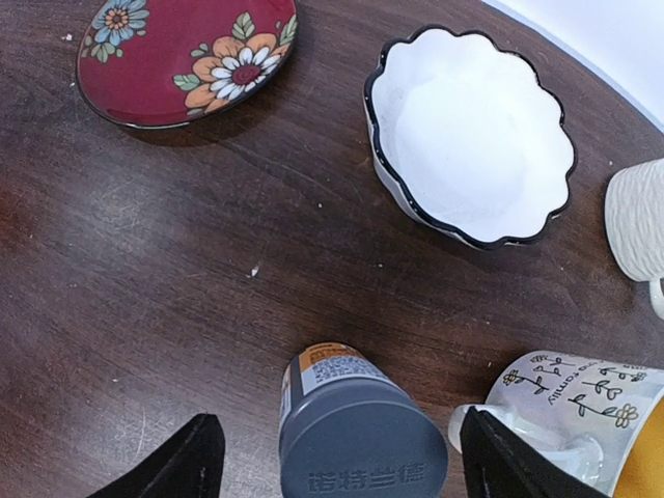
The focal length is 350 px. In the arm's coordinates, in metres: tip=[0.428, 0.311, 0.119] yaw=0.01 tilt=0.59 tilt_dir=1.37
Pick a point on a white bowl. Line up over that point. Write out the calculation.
White bowl: at (475, 158)
Spot straight below the gripper: (342, 434)
Offset right in the image ≈ 0.101 m
Offset up in the image ≈ 0.127 m
Image right, in the arm's axes = (cos(yaw), sin(yaw)) = (cos(0.01), sin(0.01)) = (1.000, 0.010)
Image up, in the arm's axes = (-sin(yaw), cos(yaw)) = (-0.010, 1.000)
Move = offset right · image right + offset up · image up = 0.101 · (1.000, 0.010) + 0.127 · (-0.010, 1.000) = (0.100, 0.128) m
New position = tip + move = (0.428, 0.311) + (0.100, 0.128) = (0.528, 0.439) m
Length of the move = √(0.100² + 0.128²) = 0.162 m
Already lined up (within 0.02 m)? 0.162 ≥ 0.02, so no
